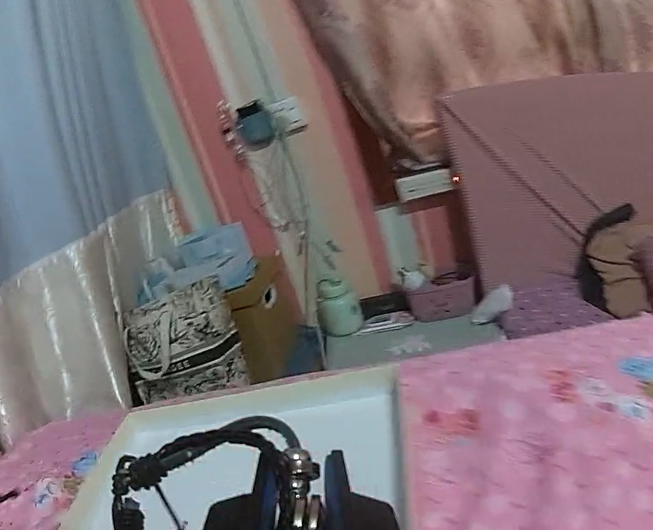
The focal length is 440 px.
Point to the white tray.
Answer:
[391, 421]

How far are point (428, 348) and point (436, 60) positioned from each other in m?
0.743

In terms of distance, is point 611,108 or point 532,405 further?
point 611,108

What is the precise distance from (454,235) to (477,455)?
0.959 meters

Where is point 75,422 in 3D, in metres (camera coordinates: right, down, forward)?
(-0.381, 0.226, 0.557)

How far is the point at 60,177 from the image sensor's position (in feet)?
2.269

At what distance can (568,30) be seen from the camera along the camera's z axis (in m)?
0.949

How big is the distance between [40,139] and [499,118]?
3.338 feet

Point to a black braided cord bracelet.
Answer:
(216, 442)

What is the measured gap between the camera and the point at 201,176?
122.9 centimetres

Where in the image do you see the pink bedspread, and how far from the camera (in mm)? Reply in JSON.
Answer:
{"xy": [621, 523], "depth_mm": 209}

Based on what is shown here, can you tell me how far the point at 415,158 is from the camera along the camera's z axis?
3.805 feet

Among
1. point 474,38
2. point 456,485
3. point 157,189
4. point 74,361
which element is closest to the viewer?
point 456,485

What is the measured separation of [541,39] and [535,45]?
0.031 meters

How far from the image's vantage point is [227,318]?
3.198ft

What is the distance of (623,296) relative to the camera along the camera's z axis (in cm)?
84.3

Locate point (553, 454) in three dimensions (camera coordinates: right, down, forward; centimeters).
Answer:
(17.9, 13.7, 28.6)

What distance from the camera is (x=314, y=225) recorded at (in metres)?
1.245

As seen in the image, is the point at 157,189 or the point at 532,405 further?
the point at 157,189

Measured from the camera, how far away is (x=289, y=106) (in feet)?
3.692
